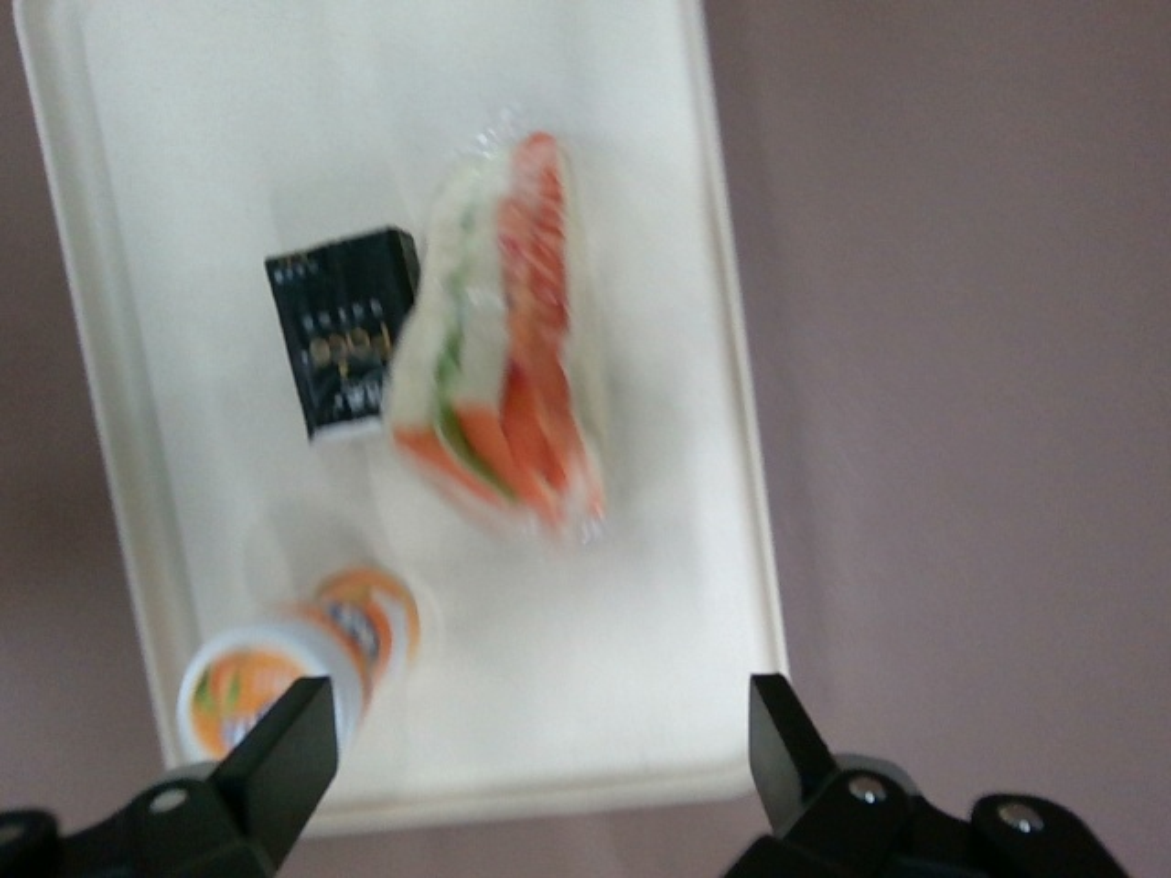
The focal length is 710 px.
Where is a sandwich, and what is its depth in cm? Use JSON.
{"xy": [504, 366], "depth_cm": 19.3}
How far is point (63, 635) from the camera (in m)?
0.31
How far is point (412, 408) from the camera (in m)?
0.18
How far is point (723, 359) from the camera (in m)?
0.28
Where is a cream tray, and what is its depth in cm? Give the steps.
Position in the image: (222, 110)
Endpoints: (100, 433), (746, 350)
Size in the image = √((746 − 100)² + (433 − 350)²) = 651 px
Actual size ≈ 27.4 cm
Distance = focal length × actual size ÷ size in the image = 710 × 27.4 ÷ 651 = 29.9 cm
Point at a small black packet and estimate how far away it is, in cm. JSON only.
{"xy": [343, 333], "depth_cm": 26.0}
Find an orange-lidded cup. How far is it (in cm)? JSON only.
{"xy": [291, 659], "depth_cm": 21.6}
